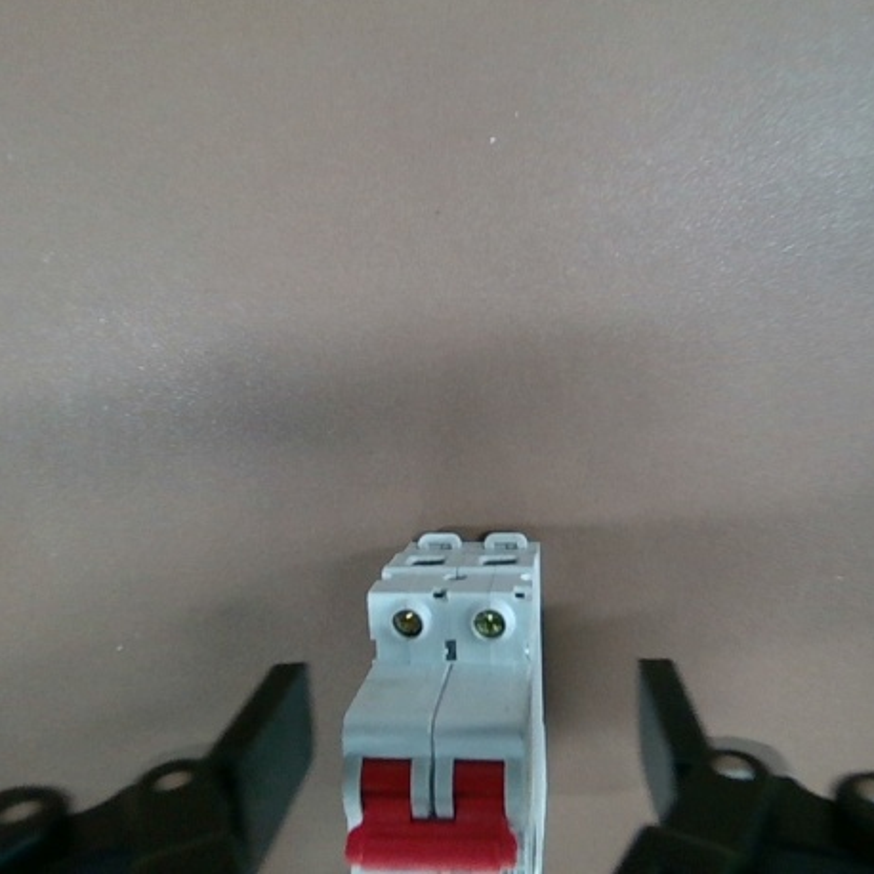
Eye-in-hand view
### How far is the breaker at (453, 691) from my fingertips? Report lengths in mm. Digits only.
14

